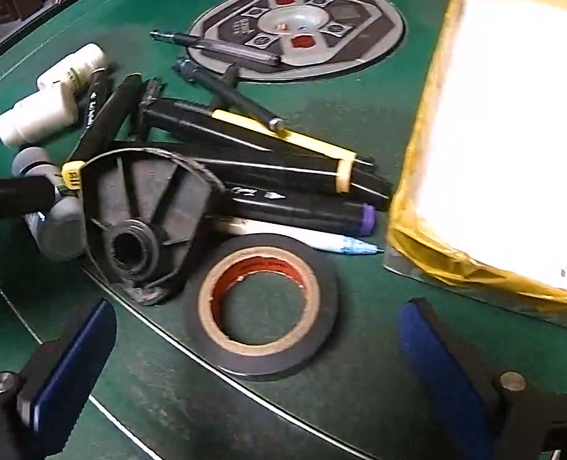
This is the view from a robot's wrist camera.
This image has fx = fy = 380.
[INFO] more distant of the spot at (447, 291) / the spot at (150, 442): spot at (447, 291)
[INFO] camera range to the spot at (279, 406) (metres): 0.139
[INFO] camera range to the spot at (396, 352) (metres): 0.146
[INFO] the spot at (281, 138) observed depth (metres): 0.198
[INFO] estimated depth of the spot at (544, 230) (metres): 0.159
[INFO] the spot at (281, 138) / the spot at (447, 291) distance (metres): 0.114
